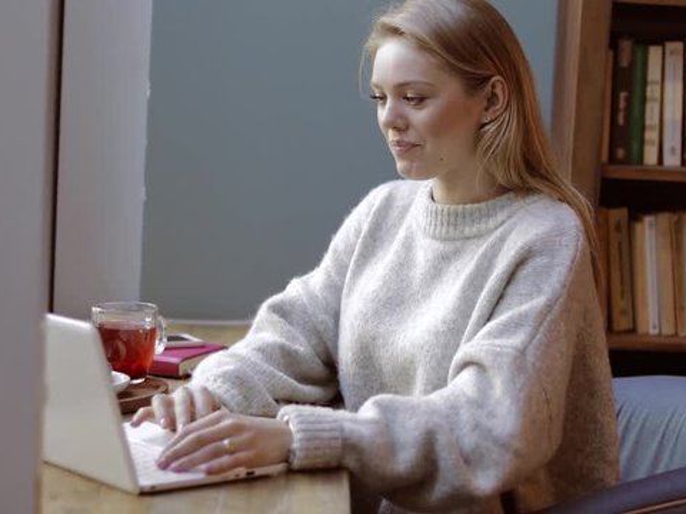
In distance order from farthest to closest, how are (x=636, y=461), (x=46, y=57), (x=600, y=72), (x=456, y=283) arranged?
(x=600, y=72) > (x=636, y=461) > (x=456, y=283) > (x=46, y=57)

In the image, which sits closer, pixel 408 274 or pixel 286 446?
pixel 286 446

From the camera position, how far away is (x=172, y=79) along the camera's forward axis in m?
2.69

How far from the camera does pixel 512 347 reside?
1.41 m

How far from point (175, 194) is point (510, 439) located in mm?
1487

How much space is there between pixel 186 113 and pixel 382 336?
1.18 meters

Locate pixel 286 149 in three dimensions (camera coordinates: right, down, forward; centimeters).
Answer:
(-12, -22, 274)

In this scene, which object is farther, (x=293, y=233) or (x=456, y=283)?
(x=293, y=233)

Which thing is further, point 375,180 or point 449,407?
point 375,180

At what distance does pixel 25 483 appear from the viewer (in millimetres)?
530

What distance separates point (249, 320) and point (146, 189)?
13.3 inches

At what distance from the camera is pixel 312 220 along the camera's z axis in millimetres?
2756

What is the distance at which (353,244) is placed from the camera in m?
1.79

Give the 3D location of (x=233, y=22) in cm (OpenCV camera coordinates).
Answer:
(-22, -47, 269)

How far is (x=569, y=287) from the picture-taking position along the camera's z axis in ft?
4.91

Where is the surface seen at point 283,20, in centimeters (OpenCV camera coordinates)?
(-12, -48, 270)

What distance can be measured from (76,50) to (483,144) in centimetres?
64

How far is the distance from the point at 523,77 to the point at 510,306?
1.08 feet

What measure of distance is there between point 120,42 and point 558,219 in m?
0.77

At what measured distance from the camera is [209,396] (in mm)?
1475

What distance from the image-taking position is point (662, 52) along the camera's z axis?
262cm

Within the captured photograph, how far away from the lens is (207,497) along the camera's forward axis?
121cm

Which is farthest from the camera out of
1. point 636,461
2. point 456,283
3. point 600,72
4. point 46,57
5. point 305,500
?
point 600,72
